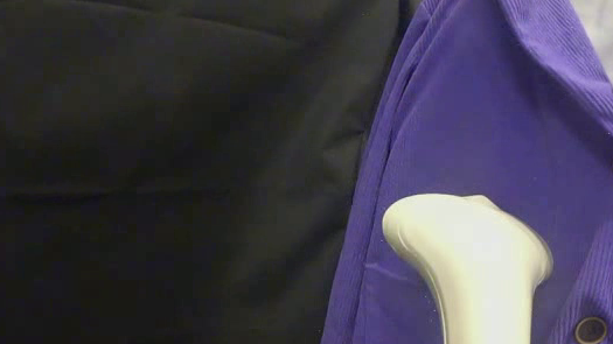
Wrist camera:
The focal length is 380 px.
Out of the point at <287, 235> and the garment steamer at <482, 336>, the one further from the camera is the point at <287, 235>.
Going straight from the point at <562, 176> to the garment steamer at <482, 336> covers 15.0 centimetres.
The point at <489, 166> has a depth from the camera of 24.0 centimetres.
Between the point at <576, 39> and the point at <244, 300>, the nearer to the camera turns out to be the point at <576, 39>.
Judging by eye, the point at <524, 193> is 21.9 centimetres from the camera.
The camera depth at the point at <562, 176> is 20.1 centimetres.
The camera depth at the point at <570, 29> is 21.6 centimetres.
